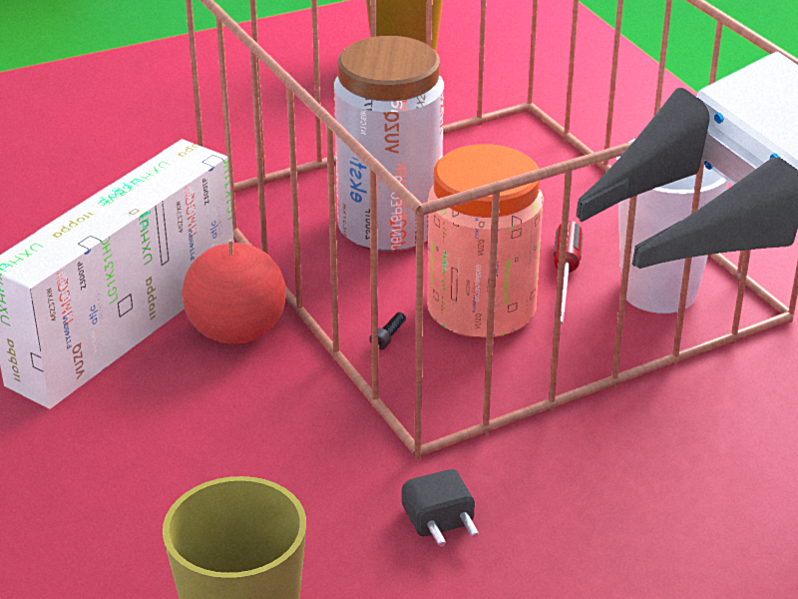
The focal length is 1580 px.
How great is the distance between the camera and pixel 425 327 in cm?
101.3

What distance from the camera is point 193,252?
39.93 inches

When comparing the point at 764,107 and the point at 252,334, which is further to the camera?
the point at 252,334

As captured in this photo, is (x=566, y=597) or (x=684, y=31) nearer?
(x=566, y=597)

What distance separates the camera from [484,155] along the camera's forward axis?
978 millimetres

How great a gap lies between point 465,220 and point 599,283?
0.471ft

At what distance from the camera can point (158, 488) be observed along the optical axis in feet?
2.926

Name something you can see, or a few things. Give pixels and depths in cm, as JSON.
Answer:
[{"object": "bolt", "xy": [389, 330], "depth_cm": 99.6}, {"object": "screwdriver", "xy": [572, 254], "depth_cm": 105.2}]

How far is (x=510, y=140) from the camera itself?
3.948ft

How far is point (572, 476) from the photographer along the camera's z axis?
0.900 m

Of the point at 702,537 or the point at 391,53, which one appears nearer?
the point at 702,537

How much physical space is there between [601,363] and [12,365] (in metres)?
0.359

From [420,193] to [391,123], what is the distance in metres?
0.061

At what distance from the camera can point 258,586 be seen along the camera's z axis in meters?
0.710

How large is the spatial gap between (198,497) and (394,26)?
1.948 ft

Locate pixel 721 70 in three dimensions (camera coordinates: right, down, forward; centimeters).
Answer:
(64.3, -45.6, 315.7)

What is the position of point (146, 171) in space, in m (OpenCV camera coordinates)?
(-0.159, -0.081, 0.995)

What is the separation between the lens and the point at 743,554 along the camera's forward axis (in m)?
0.851
